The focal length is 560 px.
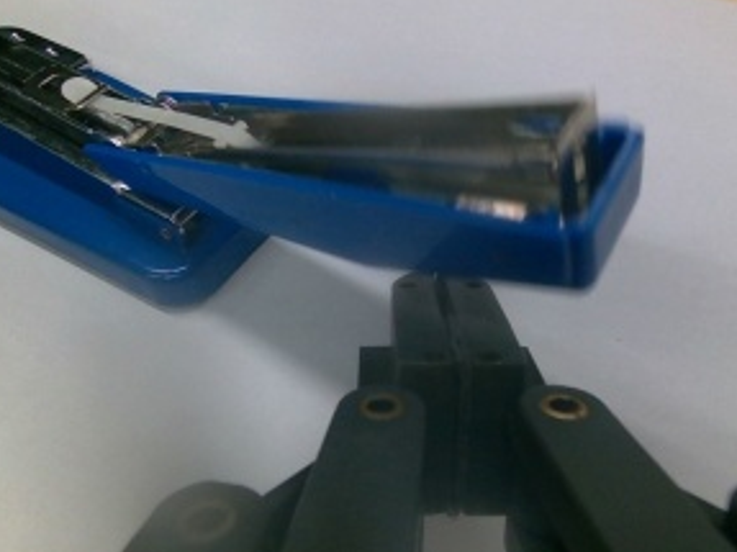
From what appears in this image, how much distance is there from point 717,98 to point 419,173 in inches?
6.03

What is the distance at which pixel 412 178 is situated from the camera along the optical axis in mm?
74

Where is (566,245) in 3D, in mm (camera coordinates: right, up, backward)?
(22, 3, -61)

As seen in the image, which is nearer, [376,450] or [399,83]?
[376,450]

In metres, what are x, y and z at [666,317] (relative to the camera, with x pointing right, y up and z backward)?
(0.070, -0.010, -0.128)

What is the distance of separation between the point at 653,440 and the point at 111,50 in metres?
0.215

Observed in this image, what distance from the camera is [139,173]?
124 millimetres

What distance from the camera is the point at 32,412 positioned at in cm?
12.2

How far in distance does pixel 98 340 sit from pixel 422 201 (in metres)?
0.097

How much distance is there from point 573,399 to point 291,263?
0.291ft

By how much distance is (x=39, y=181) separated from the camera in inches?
5.91

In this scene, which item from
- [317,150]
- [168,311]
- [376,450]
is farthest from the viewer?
[168,311]

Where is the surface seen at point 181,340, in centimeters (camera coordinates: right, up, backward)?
(-4.3, -1.5, -13.1)

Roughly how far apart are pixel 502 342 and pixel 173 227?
0.084 m

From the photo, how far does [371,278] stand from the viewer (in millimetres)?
139

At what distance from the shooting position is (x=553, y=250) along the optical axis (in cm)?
6.3

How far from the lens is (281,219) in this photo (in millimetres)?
88

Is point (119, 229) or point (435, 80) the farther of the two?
point (435, 80)

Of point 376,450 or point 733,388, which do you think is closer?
point 376,450

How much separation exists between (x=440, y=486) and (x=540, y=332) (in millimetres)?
63

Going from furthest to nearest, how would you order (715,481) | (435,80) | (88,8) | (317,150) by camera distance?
(88,8) > (435,80) > (715,481) > (317,150)

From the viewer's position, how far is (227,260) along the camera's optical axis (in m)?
0.137

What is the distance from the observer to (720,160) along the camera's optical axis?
0.158 m
